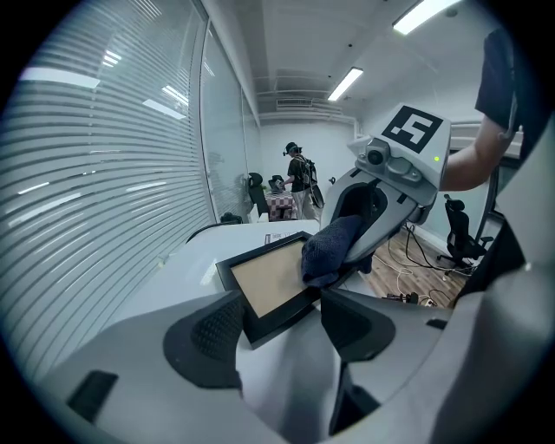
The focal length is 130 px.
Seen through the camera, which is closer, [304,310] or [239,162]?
[304,310]

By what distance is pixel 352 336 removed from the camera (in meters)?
0.050

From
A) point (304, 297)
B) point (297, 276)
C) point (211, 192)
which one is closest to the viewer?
point (304, 297)

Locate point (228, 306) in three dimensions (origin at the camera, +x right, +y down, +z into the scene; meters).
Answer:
(-0.030, 0.050, 0.067)

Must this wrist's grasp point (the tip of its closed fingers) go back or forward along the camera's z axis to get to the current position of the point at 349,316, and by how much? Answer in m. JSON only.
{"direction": "back", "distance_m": 0.057}

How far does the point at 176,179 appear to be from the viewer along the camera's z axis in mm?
429

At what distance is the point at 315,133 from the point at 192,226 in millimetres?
3660

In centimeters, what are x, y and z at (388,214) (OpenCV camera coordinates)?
(10.8, -0.8, 10.6)

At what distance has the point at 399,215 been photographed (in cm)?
10.0

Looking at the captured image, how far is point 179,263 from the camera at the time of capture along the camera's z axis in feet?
0.593

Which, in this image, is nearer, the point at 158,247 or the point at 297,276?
the point at 297,276

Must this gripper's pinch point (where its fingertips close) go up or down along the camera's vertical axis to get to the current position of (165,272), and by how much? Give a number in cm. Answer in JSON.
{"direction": "down", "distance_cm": 2.4}

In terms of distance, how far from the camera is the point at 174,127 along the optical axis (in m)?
0.378

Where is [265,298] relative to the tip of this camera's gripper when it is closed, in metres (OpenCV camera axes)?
(-0.020, 0.018, 0.002)

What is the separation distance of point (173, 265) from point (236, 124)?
1525mm

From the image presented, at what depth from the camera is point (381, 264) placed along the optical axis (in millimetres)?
1360

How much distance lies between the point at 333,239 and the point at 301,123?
389.1 centimetres

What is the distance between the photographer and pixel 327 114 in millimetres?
2573

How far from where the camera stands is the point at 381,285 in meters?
1.085

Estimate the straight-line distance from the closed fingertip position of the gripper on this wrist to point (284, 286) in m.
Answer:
0.021

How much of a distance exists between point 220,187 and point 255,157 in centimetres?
171.6

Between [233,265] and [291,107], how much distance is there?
388.0cm

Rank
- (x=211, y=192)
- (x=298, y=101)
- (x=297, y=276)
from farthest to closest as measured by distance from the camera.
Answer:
(x=298, y=101), (x=211, y=192), (x=297, y=276)

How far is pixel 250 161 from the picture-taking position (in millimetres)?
1807

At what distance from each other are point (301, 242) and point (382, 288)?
4.869ft

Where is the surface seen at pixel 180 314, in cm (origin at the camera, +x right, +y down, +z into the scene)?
(-4.6, 4.3, 4.5)

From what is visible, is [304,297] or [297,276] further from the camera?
[297,276]
